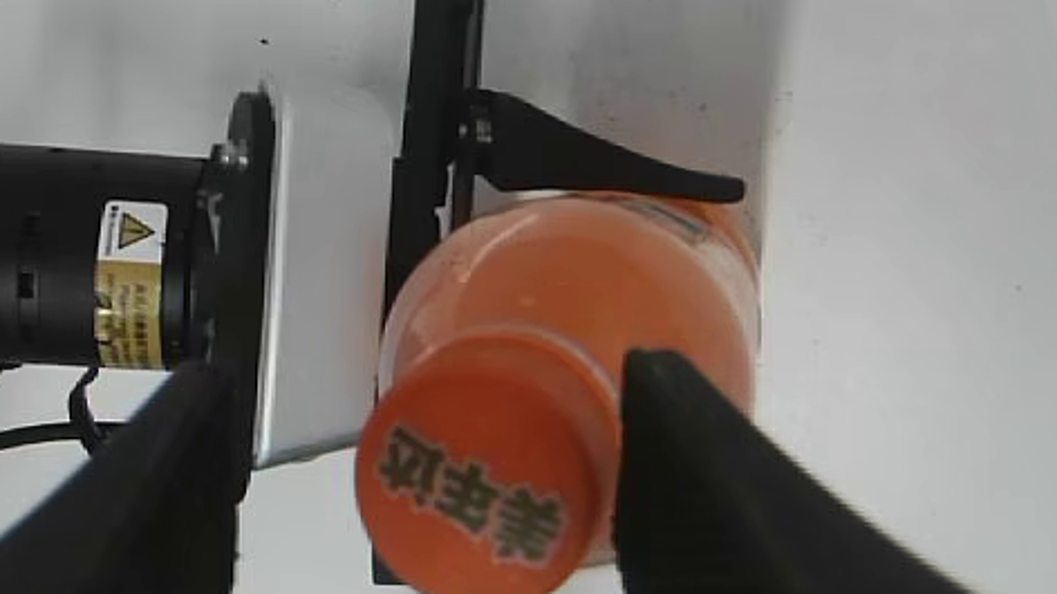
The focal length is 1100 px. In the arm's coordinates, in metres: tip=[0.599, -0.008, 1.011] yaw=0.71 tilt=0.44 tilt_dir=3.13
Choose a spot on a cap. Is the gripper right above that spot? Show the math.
Cap: at (487, 469)
Where the gripper would land: (430, 435)
Gap right in the image: about 0.007 m
Gap up in the image: about -0.003 m
Image right, in the arm's axes = (cos(yaw), sin(yaw)) = (cos(0.71), sin(0.71)) = (0.758, 0.652)
Image up, in the arm's axes = (-sin(yaw), cos(yaw)) = (-0.652, 0.758)
Move = gap right * image right + gap up * image up = 0.007 * (0.758, 0.652) + (-0.003) * (-0.652, 0.758) = (0.007, 0.002) m
Goal = tip + move = (0.599, -0.008) + (0.007, 0.002) = (0.606, -0.006) m
Length of the move = sqrt(0.007^2 + 0.002^2) = 0.007 m
Lined up (within 0.02 m)? 0.007 < 0.02, so yes
